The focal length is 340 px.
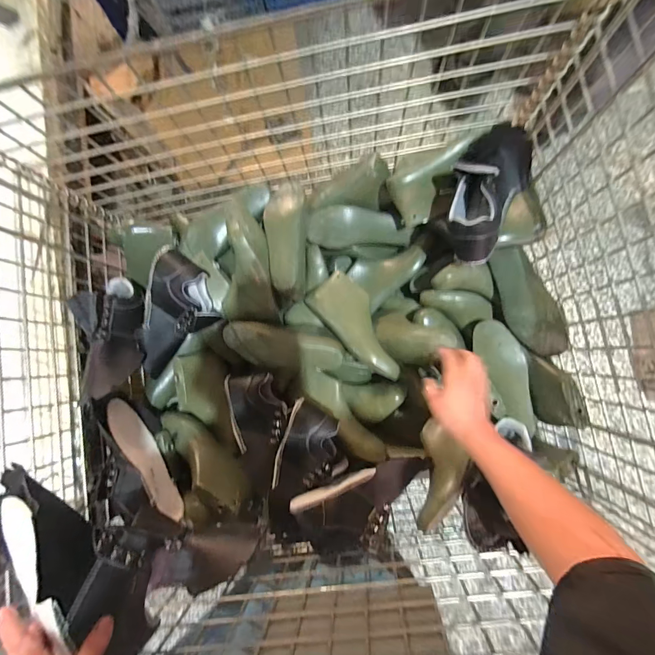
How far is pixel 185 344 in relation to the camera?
806 millimetres

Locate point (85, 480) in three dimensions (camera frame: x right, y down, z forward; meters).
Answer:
(-0.467, 0.295, 0.665)

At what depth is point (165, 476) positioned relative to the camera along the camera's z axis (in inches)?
27.21

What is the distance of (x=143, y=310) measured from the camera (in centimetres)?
73.6

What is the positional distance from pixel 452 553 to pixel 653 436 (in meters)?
0.366

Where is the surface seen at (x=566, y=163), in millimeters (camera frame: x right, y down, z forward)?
(423, -290, 608)

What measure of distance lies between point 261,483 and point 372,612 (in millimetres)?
321

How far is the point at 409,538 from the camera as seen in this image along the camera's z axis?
668 mm

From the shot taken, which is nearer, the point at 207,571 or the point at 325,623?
the point at 325,623

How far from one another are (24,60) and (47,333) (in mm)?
626

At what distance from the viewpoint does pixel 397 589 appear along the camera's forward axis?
530 millimetres

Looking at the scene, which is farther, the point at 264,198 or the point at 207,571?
the point at 264,198

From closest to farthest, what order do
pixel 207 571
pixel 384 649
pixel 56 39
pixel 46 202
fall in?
pixel 384 649
pixel 207 571
pixel 46 202
pixel 56 39

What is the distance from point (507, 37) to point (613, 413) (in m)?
0.634

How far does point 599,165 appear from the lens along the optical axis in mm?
532

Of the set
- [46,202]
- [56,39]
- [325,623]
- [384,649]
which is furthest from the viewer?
[56,39]

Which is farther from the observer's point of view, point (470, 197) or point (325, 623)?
point (470, 197)

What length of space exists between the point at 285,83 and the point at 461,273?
465 mm

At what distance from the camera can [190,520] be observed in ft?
2.282

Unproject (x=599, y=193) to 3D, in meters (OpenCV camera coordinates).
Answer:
(0.429, -0.211, 0.543)

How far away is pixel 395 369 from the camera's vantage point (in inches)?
28.72

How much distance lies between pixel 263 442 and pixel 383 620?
378 millimetres

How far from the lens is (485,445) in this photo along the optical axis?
18.86 inches
